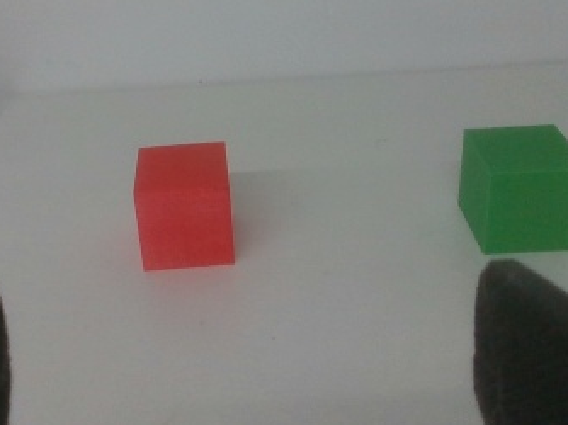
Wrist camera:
Operator: Which half of the picture would contain the red cube seen at <182, 179>, right or left, after a flip that keeps the left and right edges where they are?
A: left B: right
Robot: A
Operator: If the gripper drifted off the red cube seen at <182, 179> and ended up over the green cube seen at <522, 165>, which way did it drift, right or left?
A: left B: right
Robot: B
Operator: Would the green cube seen at <522, 165> appear on the left or right if this photo were shown mirrored?
A: left B: right
Robot: A
